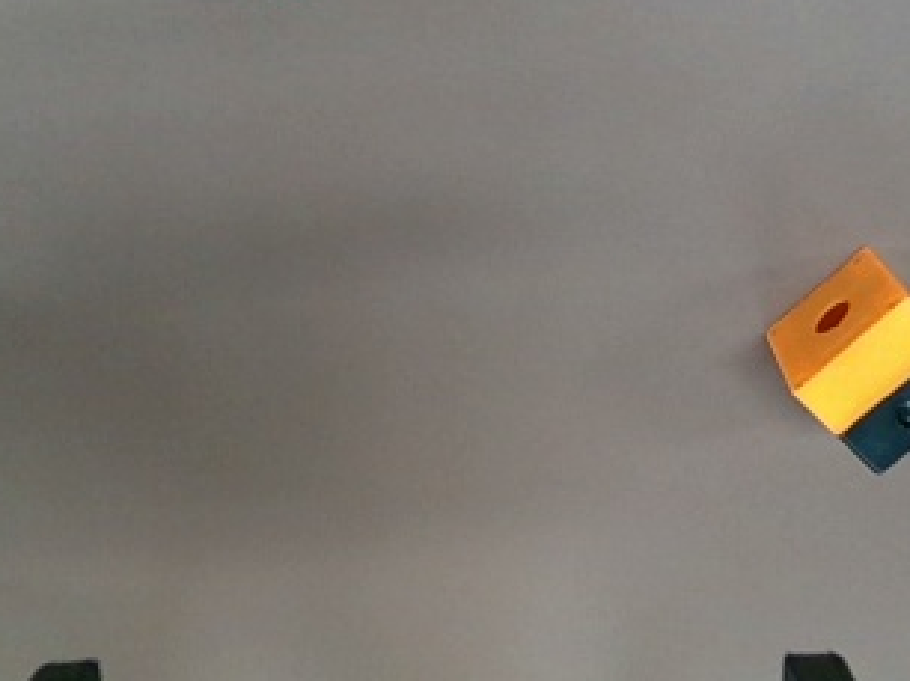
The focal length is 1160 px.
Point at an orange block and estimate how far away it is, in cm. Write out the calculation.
Position in the image: (860, 334)
Opposite edges: (795, 394), (909, 294)
Size in the image = √((909 - 795)² + (394 - 294)²) = 152 px
Real size ≈ 7.1 cm
Depth = focal length · real size / size in the image = 1160 · 7.1 / 152 = 54.2 cm
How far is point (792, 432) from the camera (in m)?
0.645
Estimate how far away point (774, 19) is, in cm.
56.8
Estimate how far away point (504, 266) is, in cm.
61.4
